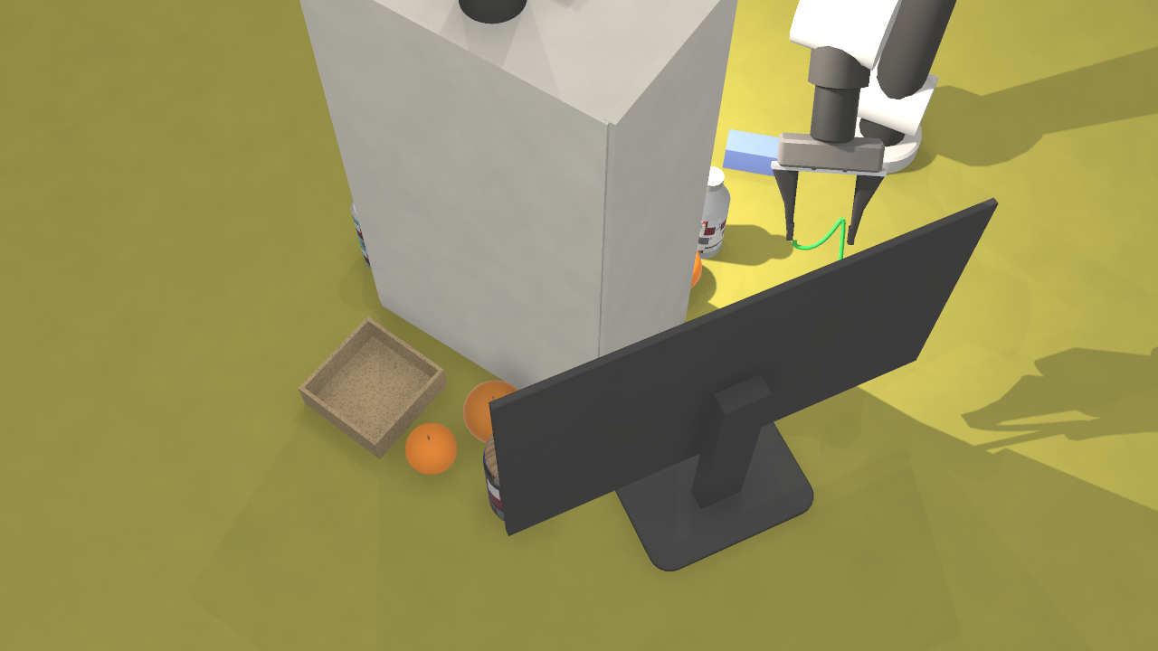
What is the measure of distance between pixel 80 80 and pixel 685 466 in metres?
1.067

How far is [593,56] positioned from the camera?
104.6 cm

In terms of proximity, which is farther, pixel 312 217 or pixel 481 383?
pixel 312 217

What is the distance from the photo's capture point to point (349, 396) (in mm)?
1575

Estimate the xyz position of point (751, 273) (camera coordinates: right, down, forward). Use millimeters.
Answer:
(233, -70, 1672)

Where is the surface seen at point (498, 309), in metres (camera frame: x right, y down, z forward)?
(-0.094, -0.018, 1.427)

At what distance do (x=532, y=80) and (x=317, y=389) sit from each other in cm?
67.6

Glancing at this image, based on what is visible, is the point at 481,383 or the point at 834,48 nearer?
the point at 834,48

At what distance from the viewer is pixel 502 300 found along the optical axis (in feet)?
4.594

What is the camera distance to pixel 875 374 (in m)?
1.449

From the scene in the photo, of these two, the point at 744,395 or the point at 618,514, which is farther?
the point at 618,514

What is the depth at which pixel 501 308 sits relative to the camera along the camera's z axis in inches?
55.87

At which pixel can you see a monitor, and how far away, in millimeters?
(724, 398), 1269 millimeters

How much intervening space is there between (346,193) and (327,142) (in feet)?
0.317

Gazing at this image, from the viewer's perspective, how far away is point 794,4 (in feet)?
6.269

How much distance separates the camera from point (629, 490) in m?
1.507

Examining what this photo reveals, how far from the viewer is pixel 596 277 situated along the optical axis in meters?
1.223

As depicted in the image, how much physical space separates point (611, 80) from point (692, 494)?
635 millimetres
